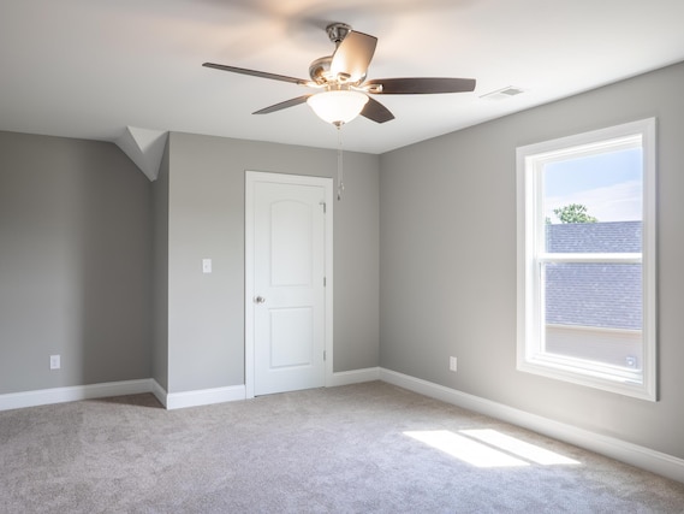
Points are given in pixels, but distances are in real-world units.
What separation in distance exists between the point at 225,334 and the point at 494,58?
316 cm

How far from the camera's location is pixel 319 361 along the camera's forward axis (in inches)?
204

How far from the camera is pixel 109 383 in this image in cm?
488

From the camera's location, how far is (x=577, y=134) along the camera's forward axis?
11.5 feet

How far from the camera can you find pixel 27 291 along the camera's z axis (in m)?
4.59

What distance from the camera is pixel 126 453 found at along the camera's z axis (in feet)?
11.3

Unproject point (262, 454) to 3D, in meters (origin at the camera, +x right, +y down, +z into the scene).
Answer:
(-0.51, 1.27, 3.41)

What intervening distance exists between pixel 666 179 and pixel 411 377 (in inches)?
112

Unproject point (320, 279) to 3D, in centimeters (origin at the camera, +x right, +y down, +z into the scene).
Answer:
(-21, 23, 522)

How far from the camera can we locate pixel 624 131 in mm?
3211

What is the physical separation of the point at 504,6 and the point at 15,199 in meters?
4.22

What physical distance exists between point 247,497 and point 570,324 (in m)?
2.41

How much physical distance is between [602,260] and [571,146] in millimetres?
792

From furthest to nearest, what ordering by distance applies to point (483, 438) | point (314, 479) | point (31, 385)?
point (31, 385)
point (483, 438)
point (314, 479)

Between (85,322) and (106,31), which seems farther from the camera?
(85,322)

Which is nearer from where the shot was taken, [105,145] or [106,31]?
[106,31]

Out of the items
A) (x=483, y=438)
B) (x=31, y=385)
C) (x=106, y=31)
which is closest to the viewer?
(x=106, y=31)

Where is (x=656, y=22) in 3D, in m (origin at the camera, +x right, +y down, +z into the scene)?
(1.45, -1.08, 2.41)

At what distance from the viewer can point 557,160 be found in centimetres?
374

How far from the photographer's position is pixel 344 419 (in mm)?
4137

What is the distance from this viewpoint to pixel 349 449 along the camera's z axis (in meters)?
3.49

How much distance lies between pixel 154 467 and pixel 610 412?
2.85 meters
